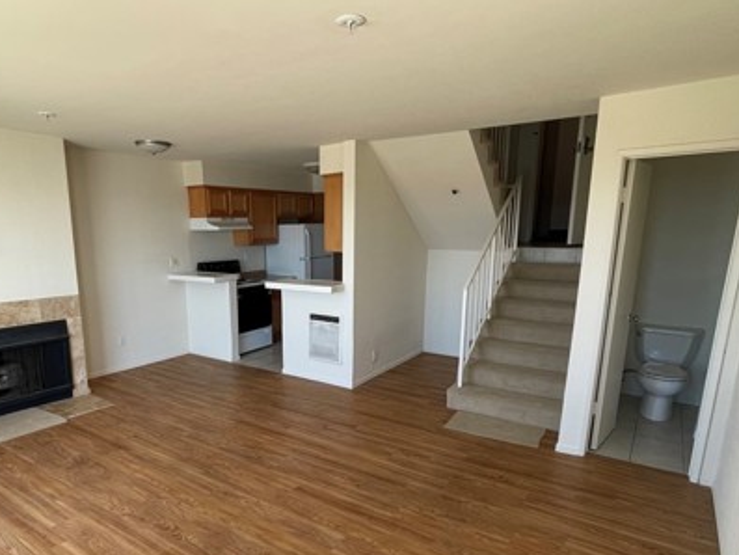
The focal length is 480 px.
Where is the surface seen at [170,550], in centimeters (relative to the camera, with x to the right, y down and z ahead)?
(-105, 143, 220)

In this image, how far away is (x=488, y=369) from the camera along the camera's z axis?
450 centimetres

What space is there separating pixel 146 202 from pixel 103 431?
283 cm

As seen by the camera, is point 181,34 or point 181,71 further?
point 181,71

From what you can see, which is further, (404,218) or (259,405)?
(404,218)

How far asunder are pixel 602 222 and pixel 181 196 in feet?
14.9

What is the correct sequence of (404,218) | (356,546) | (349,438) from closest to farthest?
(356,546) < (349,438) < (404,218)

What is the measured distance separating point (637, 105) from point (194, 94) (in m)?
2.68

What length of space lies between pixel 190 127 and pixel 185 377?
269 centimetres

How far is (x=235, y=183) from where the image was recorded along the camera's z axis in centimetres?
605

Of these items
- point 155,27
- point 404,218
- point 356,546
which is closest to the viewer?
point 155,27

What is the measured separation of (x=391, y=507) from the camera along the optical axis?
2750mm

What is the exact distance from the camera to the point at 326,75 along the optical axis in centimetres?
268

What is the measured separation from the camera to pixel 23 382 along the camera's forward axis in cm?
388

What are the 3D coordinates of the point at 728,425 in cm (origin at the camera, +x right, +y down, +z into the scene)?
(209, 91, 309)

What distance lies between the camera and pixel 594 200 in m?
3.48

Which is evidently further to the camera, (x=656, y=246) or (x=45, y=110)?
(x=656, y=246)

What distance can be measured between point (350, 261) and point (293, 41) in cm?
269

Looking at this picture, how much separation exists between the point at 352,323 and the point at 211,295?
2037 mm

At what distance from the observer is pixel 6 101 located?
2.92 meters

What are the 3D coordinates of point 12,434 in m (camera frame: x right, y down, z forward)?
(-2.91, 1.27, 3.34)

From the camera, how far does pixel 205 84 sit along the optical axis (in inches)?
107

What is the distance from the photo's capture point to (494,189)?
5099mm
